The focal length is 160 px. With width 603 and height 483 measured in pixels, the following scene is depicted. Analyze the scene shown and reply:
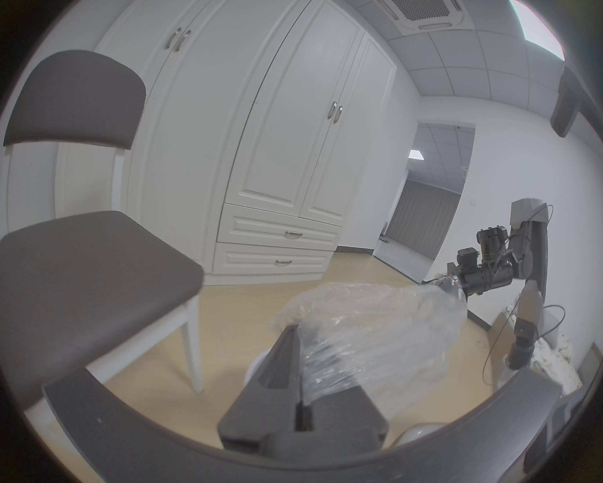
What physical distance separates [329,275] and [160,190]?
1285mm

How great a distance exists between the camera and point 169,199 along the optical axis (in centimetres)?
51.8

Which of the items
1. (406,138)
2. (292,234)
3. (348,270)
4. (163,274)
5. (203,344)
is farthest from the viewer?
(406,138)

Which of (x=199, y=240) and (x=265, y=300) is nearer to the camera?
(x=199, y=240)

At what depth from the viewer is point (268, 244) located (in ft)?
2.80

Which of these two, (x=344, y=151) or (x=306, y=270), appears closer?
(x=344, y=151)

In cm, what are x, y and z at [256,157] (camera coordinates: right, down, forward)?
(-19.2, -36.4, 63.2)

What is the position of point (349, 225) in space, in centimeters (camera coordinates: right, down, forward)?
(61.6, -22.3, 201.5)

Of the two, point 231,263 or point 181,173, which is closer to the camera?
point 181,173

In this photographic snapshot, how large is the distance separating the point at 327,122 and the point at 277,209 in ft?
1.72

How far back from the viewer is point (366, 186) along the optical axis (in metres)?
1.87

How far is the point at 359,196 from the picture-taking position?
188.1 centimetres

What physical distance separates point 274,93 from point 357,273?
161.2 cm

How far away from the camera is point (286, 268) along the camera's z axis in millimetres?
1004

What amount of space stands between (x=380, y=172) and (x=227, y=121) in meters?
1.97

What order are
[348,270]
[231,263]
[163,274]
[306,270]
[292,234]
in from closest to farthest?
[163,274] → [231,263] → [292,234] → [306,270] → [348,270]

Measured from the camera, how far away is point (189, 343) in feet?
0.78

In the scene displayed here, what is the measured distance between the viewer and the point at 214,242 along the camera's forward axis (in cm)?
69.7

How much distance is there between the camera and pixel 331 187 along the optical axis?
3.000 feet

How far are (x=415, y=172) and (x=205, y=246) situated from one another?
6610 mm

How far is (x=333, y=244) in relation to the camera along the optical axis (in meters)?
1.13

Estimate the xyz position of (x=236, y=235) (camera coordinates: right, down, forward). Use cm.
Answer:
(-30.5, -3.2, 73.9)

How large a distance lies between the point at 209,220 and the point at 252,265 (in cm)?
33.8
